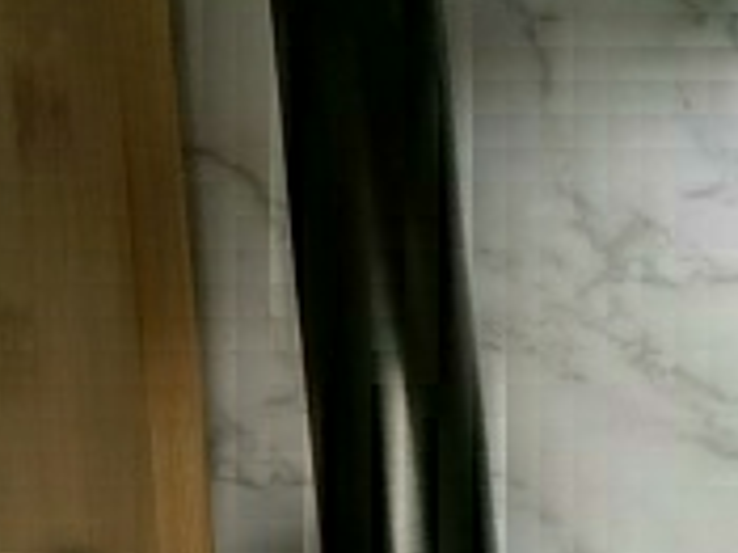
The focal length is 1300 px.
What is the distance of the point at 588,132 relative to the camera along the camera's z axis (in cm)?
24.2

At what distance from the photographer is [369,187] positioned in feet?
0.515

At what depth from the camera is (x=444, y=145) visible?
16.1 centimetres

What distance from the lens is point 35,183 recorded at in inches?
7.07

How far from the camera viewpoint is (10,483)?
6.32 inches

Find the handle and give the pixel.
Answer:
(369, 259)

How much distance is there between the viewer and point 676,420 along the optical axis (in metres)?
0.241

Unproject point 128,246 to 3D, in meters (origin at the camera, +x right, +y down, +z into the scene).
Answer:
(-0.040, -0.005, 0.217)

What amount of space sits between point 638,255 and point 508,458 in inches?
1.73

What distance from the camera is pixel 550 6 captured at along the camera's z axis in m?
0.243

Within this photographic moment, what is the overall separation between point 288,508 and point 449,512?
9.6cm

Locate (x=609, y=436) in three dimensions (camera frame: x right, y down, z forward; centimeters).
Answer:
(4.3, 2.9, 24.2)

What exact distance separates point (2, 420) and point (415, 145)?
0.062 meters

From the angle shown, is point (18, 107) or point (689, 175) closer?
point (18, 107)

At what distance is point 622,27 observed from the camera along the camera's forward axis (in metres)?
0.241

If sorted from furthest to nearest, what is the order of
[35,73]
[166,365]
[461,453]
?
[166,365] > [35,73] > [461,453]

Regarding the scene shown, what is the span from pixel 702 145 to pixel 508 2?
0.044 m

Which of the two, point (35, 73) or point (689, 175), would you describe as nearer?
point (35, 73)
